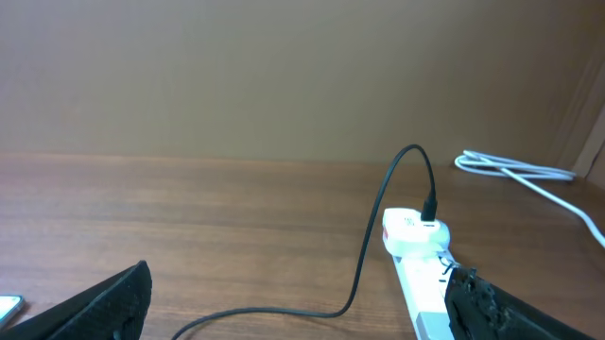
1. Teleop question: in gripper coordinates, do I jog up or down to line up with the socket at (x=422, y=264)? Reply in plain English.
In the gripper's frame, the vertical direction toward the socket at (x=422, y=264) is down.
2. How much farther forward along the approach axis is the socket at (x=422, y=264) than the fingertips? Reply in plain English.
In the gripper's forward direction, the gap from the tips to the socket at (x=422, y=264) measures 18.9 cm.
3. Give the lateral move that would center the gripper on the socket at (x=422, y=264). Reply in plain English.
The left/right gap between the gripper fingers and the socket at (x=422, y=264) measures 13.2 cm right.
